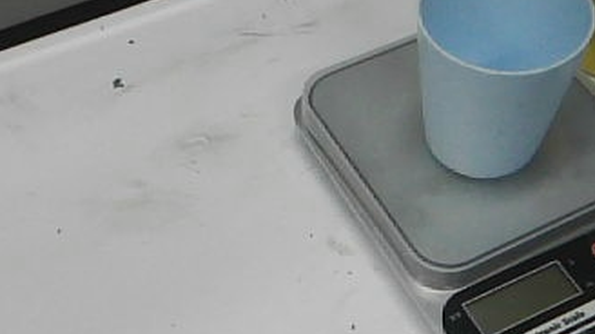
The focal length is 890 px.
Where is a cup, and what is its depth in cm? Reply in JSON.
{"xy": [503, 19], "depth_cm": 41.9}
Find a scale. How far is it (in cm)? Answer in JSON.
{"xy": [536, 267], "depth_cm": 42.4}
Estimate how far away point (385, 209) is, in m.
0.426
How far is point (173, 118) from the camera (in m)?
0.511
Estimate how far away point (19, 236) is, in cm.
46.3
